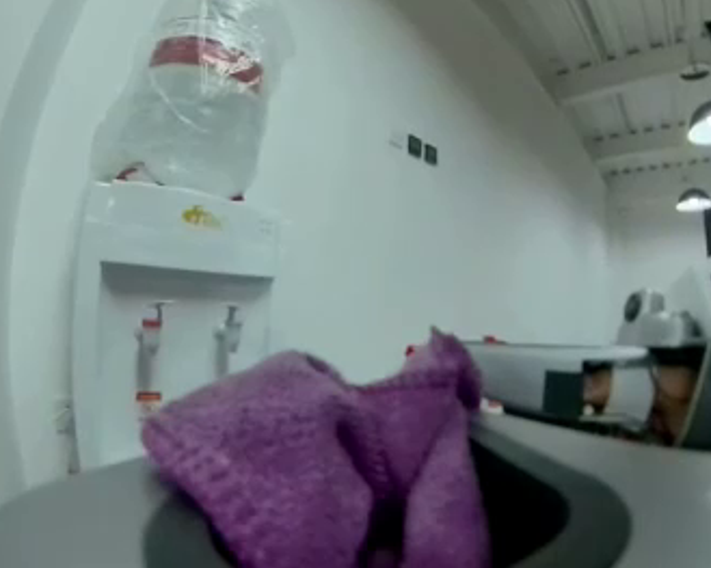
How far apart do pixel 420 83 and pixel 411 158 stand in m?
0.362

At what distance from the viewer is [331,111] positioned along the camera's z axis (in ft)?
3.082

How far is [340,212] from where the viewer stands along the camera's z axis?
99.4 centimetres

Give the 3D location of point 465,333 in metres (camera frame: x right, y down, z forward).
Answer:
(0.534, 0.247, 1.537)

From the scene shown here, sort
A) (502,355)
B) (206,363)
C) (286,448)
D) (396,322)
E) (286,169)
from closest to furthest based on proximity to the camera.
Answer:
(286,448) → (502,355) → (206,363) → (286,169) → (396,322)

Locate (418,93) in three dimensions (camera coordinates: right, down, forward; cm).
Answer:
(26.2, -79.2, 121.0)

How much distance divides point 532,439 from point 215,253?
325mm

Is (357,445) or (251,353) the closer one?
(357,445)

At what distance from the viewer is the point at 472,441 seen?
0.082 meters

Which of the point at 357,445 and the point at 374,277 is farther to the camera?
the point at 374,277

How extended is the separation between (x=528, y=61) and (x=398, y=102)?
178.3 cm

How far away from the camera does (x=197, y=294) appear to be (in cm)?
31.9

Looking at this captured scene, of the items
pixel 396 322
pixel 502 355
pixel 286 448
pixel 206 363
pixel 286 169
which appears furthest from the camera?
pixel 396 322

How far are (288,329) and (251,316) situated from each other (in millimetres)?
545

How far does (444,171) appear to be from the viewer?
1.351m

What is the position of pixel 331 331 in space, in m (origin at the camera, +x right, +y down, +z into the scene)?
(-0.073, 0.148, 1.006)

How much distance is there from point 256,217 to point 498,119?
6.077ft

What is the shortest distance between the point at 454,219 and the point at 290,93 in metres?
0.904

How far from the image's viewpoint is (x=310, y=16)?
33.30 inches

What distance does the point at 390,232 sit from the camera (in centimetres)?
115.2

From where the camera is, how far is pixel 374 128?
106.6 centimetres

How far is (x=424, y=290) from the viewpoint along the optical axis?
1.306m

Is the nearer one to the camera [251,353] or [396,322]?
[251,353]
